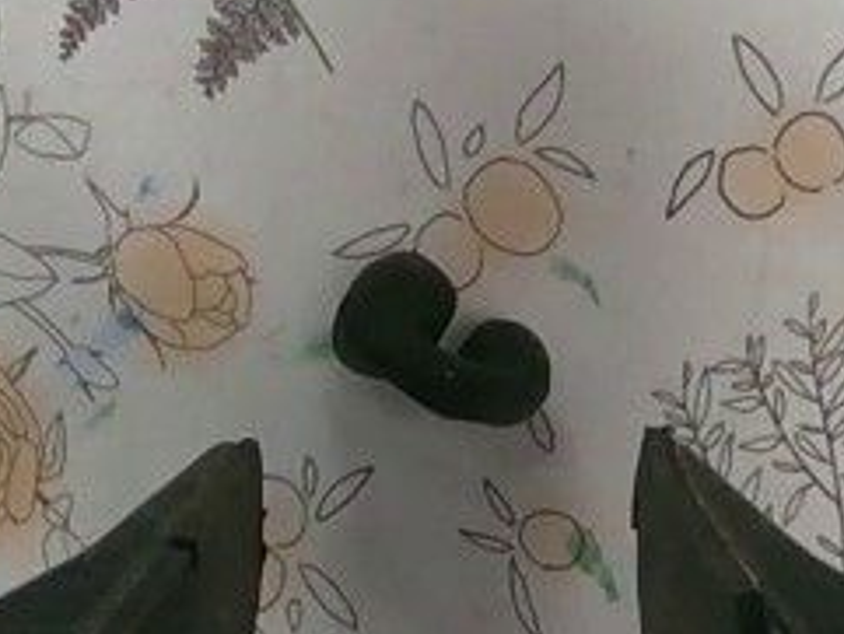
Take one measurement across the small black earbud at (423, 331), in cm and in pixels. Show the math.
Physical span ≈ 2.8 cm
Opposite edges: (346, 291), (545, 395)
Apparent span = √((545 - 346)² + (395 - 291)²) = 225 px
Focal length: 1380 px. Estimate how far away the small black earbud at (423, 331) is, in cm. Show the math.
Distance = focal length · physical span / apparent span = 1380 · 2.8 / 225 = 17.2 cm
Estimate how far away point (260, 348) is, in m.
0.178
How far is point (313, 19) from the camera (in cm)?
17.0
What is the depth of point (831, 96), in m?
0.164
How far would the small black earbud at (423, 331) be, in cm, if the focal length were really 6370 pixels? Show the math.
Distance = focal length · physical span / apparent span = 6370 · 2.8 / 225 = 79.3 cm
